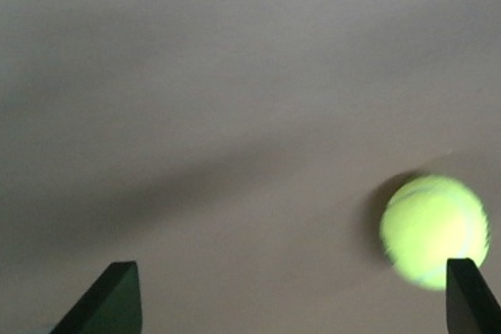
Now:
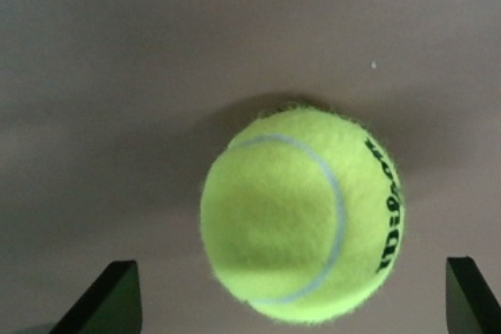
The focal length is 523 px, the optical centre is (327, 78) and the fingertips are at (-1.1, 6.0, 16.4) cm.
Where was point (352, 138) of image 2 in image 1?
[462, 187]
